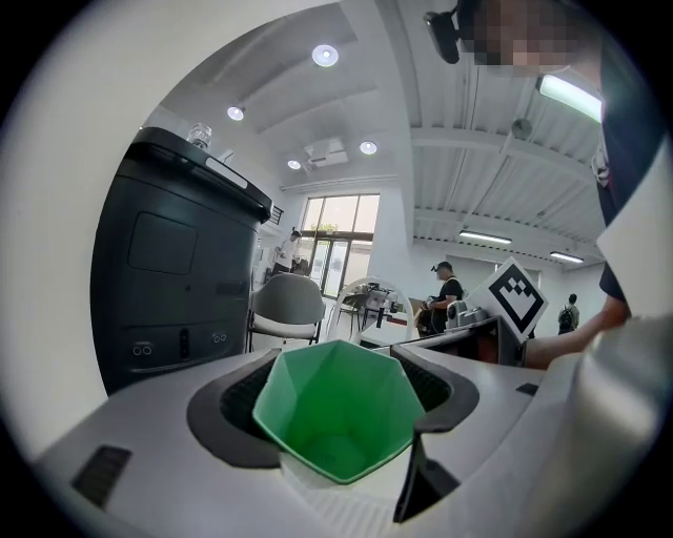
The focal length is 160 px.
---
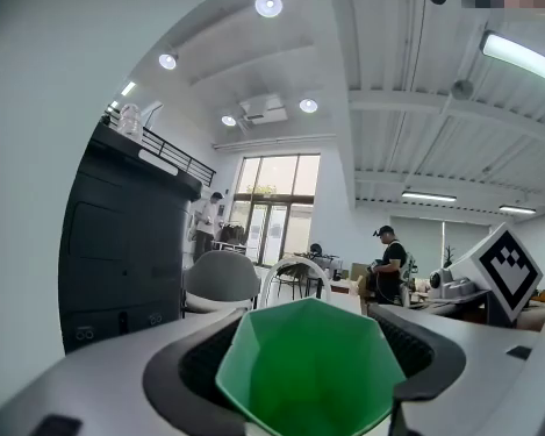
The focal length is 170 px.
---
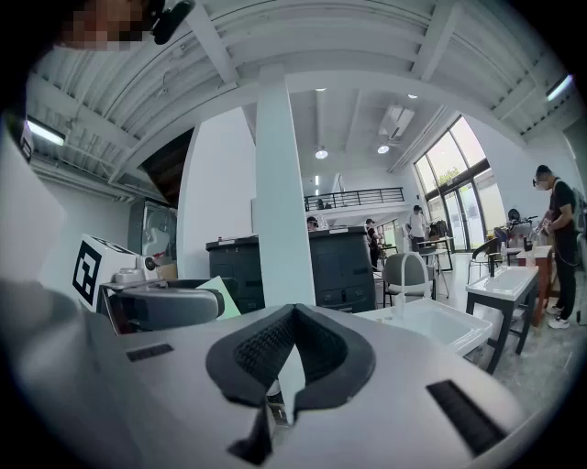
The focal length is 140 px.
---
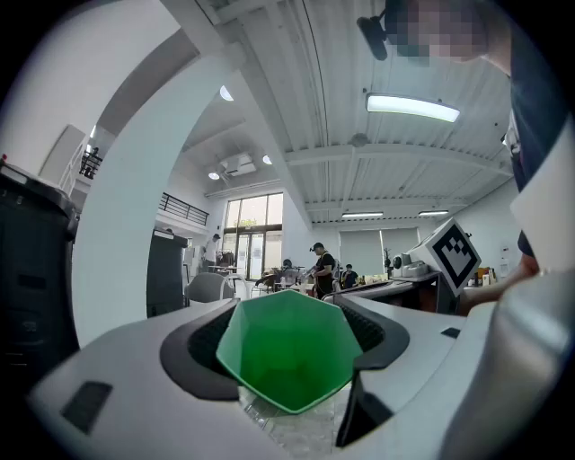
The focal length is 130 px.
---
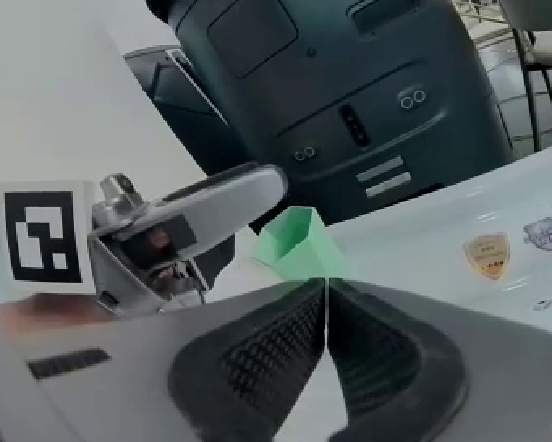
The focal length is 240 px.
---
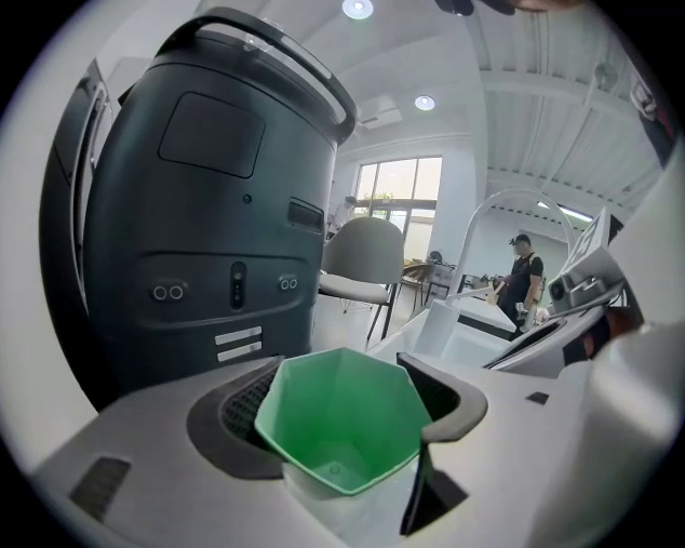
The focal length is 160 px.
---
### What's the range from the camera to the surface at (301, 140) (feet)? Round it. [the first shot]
14

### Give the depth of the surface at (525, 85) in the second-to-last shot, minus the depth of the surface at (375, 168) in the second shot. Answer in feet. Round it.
-8

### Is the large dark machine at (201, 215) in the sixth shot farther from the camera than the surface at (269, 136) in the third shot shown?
no

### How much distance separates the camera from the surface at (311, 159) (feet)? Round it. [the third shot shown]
19

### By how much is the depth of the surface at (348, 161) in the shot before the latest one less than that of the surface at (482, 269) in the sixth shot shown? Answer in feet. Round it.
10

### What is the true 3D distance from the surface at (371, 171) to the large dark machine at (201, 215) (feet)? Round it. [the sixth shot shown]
22

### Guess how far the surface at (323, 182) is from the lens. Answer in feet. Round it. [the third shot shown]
21

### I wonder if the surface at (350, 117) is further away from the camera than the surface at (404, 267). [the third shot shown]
yes

